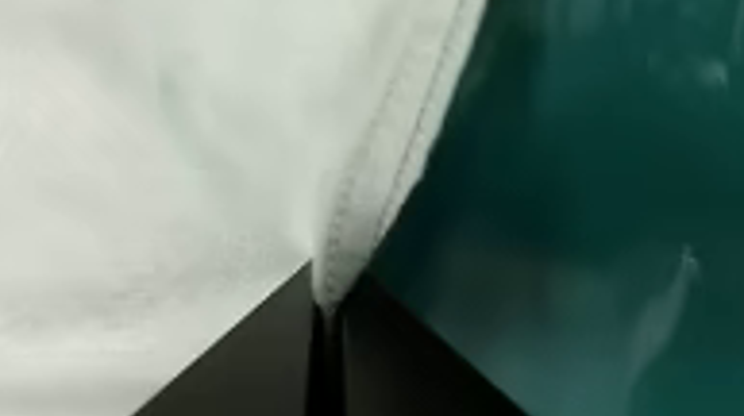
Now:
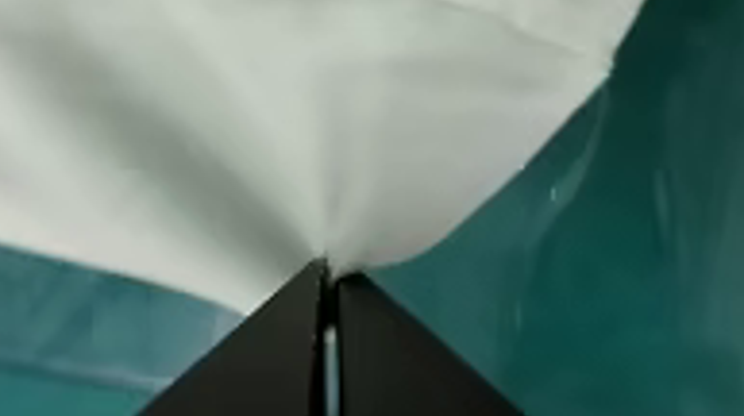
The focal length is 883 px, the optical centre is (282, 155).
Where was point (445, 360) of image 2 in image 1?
on the gripper
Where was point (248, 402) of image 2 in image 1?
on the gripper
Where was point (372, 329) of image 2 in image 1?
on the gripper
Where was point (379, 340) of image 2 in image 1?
on the gripper
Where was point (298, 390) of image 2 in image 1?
on the gripper
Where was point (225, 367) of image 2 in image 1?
on the gripper
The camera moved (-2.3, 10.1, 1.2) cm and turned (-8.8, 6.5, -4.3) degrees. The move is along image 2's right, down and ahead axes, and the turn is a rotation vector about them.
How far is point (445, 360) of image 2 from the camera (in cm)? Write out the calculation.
In image 1: it moves with the camera, so can't triangulate
Depth ≈ 12.3 cm
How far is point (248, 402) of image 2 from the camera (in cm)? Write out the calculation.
In image 1: it moves with the camera, so can't triangulate
Depth ≈ 11.1 cm
